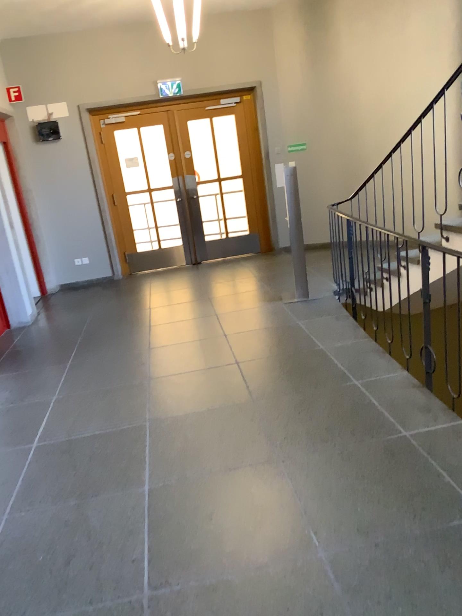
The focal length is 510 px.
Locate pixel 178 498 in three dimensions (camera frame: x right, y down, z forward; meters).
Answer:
(-0.25, 0.94, 2.43)

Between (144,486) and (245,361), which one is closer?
(144,486)

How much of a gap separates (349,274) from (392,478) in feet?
8.17

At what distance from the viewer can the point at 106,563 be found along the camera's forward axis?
2096 millimetres

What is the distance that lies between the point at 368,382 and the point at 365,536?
55.1 inches

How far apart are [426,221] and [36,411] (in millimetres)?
3285

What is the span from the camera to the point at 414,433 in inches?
106

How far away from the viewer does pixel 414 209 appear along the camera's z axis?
4.15 meters

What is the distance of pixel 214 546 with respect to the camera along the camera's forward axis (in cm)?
211

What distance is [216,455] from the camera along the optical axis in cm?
275

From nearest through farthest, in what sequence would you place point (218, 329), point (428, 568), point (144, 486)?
point (428, 568) < point (144, 486) < point (218, 329)

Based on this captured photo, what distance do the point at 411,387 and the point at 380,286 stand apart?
817mm

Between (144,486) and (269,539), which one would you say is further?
(144,486)

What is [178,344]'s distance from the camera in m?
4.52

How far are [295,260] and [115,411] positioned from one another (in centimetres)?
232

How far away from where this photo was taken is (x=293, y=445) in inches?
108

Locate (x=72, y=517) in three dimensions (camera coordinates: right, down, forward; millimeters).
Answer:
(-741, 1015, 2396)

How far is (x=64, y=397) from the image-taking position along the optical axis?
3730mm

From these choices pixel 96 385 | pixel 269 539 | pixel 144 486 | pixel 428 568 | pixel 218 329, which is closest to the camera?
pixel 428 568

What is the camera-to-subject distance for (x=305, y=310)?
190 inches

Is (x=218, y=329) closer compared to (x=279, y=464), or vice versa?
(x=279, y=464)

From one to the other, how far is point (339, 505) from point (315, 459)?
372mm

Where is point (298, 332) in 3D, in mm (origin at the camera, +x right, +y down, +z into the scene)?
(587, 264, 4371)
